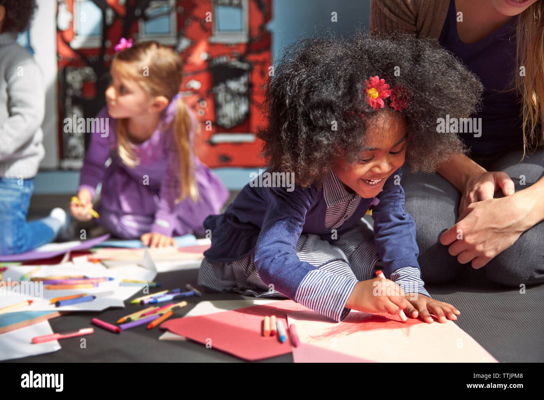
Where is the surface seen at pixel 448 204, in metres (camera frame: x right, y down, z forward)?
(0.51, 0.01, 1.41)

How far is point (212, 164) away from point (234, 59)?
752 mm

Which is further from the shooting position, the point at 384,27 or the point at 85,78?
the point at 85,78

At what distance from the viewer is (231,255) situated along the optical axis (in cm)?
135

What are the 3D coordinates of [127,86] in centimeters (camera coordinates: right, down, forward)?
(-57, -45, 194)

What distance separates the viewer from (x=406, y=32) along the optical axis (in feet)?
4.52

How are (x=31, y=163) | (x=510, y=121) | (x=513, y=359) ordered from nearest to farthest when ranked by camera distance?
1. (x=513, y=359)
2. (x=510, y=121)
3. (x=31, y=163)

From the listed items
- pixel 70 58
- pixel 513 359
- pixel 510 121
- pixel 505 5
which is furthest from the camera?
pixel 70 58

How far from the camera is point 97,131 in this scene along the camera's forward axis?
6.92ft

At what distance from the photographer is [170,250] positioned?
1.92m

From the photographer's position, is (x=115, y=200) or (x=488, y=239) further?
(x=115, y=200)

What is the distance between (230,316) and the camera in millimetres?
1168

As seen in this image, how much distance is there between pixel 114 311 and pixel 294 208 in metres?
0.55

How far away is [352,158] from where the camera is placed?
1.02 metres

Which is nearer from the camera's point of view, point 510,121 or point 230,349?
point 230,349

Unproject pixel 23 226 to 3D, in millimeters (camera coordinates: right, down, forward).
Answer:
(-988, 107, 1949)

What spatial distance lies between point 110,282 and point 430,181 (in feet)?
3.40

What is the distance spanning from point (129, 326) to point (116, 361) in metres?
0.16

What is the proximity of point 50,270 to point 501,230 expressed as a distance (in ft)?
4.62

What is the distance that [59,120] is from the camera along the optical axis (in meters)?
3.42

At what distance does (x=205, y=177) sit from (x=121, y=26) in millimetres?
1681

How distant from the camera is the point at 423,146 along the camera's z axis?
110cm
